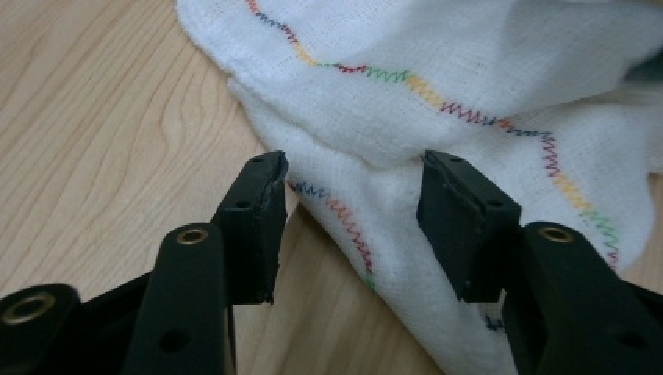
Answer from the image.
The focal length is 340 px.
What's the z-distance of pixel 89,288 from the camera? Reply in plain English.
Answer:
10.6 cm or so.
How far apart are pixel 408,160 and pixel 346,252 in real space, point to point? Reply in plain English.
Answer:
It comes to 3.3 cm.
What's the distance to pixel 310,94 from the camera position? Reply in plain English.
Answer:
The camera is 10.7 cm from pixel 310,94.
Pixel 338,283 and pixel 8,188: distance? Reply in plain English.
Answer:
~12.0 cm
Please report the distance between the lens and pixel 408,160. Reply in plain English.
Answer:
That's 10.1 cm.
